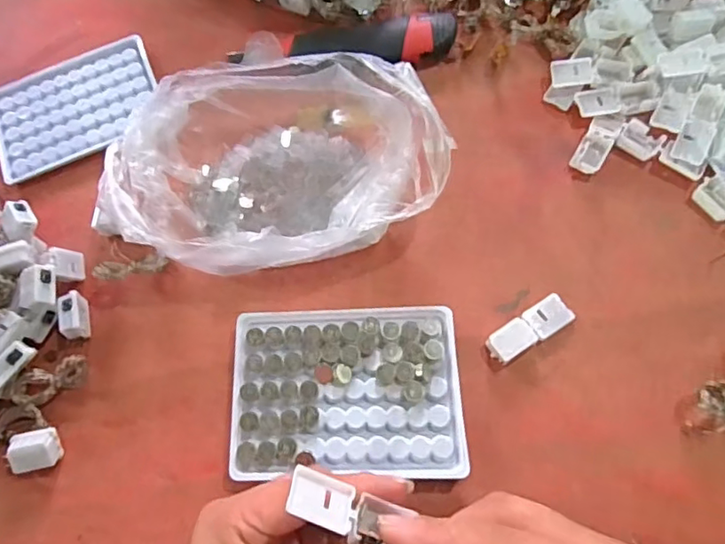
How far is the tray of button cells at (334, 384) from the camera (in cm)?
33.1
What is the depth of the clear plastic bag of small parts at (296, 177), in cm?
37.7
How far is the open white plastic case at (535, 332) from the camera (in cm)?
34.1
